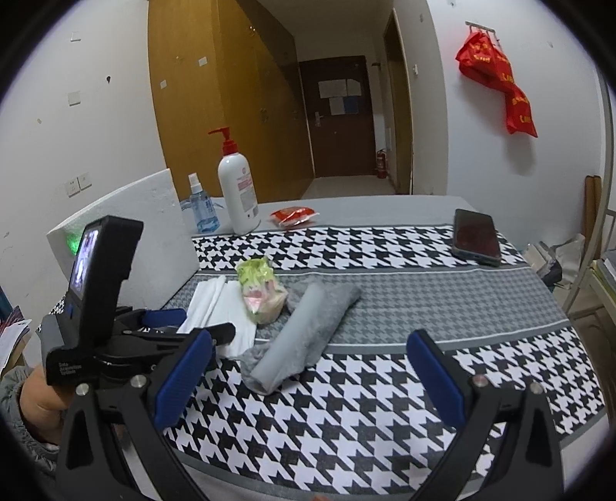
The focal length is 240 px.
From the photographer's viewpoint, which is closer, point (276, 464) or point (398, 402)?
point (276, 464)

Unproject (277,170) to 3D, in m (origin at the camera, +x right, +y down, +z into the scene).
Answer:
(-0.293, -0.880, 2.146)

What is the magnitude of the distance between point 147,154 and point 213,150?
0.50 metres

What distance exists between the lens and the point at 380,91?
280.7 centimetres

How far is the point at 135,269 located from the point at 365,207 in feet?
1.34

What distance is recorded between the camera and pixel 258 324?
9.13 inches

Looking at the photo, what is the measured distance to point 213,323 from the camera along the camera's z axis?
23.0 centimetres

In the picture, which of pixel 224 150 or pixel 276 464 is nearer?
pixel 276 464

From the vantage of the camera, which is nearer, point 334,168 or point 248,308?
point 248,308

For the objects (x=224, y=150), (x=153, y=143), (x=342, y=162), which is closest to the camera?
(x=224, y=150)

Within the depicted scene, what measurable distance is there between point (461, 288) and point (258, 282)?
0.734ft

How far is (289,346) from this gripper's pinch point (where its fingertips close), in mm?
56

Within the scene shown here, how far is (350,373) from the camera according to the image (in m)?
0.17

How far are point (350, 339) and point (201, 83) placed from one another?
1.65 m

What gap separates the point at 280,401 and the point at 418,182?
1.94m

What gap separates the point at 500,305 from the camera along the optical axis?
7.45 inches

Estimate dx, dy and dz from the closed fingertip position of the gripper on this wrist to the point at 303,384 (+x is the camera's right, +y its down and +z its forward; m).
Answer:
(-0.005, 0.060, 0.039)

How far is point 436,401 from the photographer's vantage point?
7.1 cm

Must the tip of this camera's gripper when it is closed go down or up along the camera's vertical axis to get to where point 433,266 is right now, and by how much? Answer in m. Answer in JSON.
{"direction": "up", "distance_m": 0.032}

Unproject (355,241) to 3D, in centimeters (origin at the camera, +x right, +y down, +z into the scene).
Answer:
(7.0, -3.1, 34.2)

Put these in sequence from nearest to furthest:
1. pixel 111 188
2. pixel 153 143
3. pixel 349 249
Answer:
pixel 349 249, pixel 111 188, pixel 153 143

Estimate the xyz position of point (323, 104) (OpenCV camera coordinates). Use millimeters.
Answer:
(247, -2477, 3101)

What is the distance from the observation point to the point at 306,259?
1.060ft

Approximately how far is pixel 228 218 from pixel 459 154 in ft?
3.91

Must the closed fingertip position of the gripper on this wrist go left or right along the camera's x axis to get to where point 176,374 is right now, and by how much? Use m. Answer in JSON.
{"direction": "left", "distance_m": 0.051}

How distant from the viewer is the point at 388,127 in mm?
2680

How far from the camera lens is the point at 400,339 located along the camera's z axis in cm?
19.0
